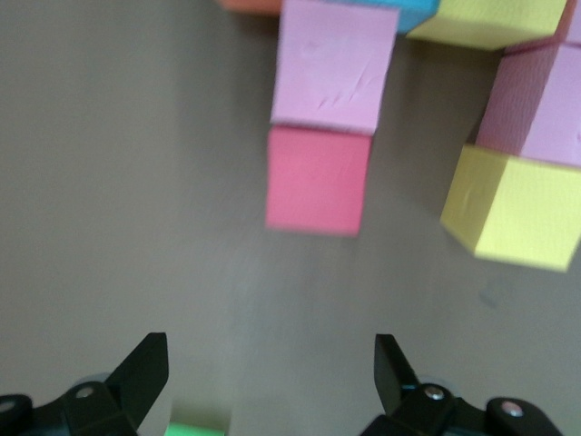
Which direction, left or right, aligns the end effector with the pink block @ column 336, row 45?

right

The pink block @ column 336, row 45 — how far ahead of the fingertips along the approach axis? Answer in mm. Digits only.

31

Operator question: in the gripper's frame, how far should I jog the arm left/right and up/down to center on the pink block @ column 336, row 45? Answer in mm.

right by 33, up by 152

